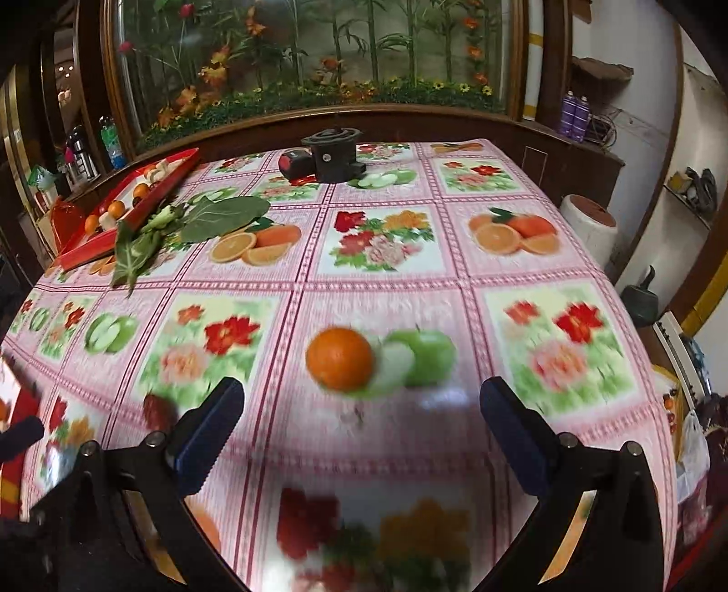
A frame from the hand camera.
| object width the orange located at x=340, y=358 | 1.4 inches |
